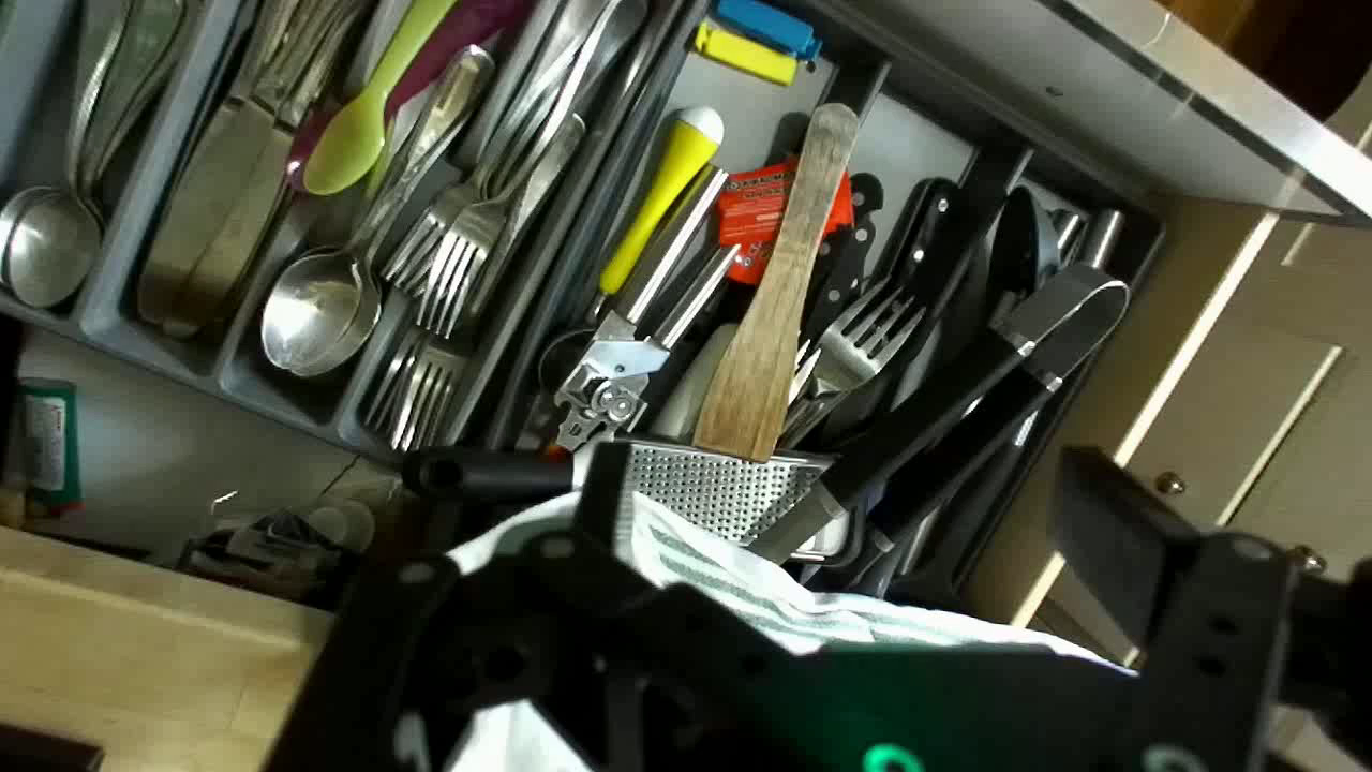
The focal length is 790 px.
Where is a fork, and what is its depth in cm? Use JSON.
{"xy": [864, 339], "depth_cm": 49.1}
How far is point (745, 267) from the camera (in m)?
0.458
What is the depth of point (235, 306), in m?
0.406
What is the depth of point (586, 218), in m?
0.419
